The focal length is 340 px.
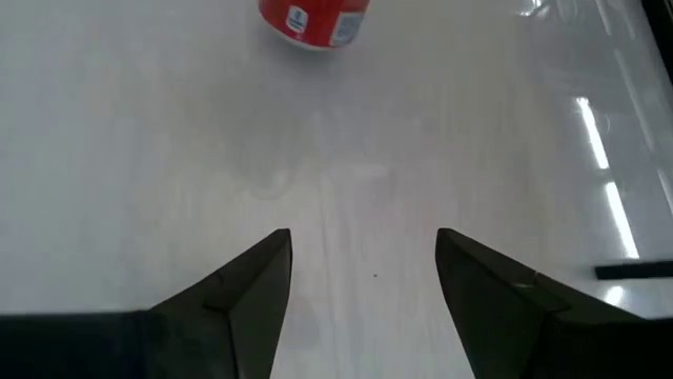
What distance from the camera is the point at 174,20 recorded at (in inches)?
8.35

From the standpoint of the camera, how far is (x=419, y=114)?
0.839 feet

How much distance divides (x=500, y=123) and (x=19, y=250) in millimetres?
320

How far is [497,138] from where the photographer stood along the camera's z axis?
0.28 m

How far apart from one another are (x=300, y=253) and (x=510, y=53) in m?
0.27

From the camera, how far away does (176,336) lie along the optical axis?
0.04m

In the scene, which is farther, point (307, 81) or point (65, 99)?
point (307, 81)

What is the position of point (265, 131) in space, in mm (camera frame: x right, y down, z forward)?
(-44, -37, 212)

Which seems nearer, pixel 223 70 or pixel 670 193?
pixel 223 70

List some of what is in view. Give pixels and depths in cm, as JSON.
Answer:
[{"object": "can", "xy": [307, 19], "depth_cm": 19.6}]

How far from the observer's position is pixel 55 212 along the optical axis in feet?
0.54

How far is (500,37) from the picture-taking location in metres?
0.31

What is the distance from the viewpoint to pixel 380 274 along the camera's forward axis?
0.21 m

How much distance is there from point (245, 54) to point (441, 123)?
0.15 meters

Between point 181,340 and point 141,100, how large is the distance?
0.624 feet

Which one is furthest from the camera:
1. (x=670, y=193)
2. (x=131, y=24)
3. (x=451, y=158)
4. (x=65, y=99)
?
(x=670, y=193)

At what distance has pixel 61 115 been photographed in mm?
178

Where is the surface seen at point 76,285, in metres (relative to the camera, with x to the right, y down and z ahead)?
(-0.123, 0.046, 0.160)
